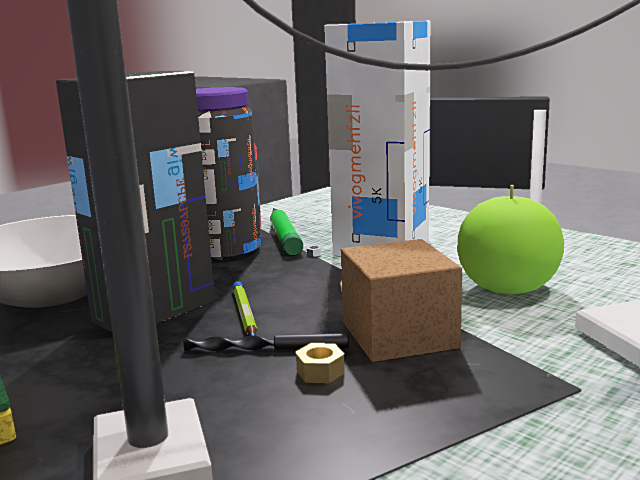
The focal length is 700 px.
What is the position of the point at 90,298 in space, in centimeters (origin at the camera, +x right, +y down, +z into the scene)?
(-16.7, 4.3, 50.6)

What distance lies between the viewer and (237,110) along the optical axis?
1.994 ft

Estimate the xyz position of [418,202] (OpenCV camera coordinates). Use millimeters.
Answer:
(90, -34, 639)

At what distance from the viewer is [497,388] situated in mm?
400

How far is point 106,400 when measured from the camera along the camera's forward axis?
15.93 inches

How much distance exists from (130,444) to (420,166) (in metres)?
0.389

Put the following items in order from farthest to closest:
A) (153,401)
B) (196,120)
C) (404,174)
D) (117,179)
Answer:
1. (404,174)
2. (196,120)
3. (153,401)
4. (117,179)

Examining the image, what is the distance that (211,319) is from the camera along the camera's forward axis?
1.678 ft

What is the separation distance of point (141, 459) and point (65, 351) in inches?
6.87

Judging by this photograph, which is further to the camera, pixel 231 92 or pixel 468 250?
pixel 231 92

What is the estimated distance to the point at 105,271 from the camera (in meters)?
0.308

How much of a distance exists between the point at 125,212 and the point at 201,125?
1.024 ft

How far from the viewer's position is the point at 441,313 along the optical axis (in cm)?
43.9

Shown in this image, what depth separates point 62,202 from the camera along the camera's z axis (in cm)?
452.6

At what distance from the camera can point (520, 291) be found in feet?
1.708

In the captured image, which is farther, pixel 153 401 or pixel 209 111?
pixel 209 111

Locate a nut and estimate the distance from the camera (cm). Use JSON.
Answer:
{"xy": [320, 363], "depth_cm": 41.0}

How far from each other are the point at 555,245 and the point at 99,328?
13.26 inches
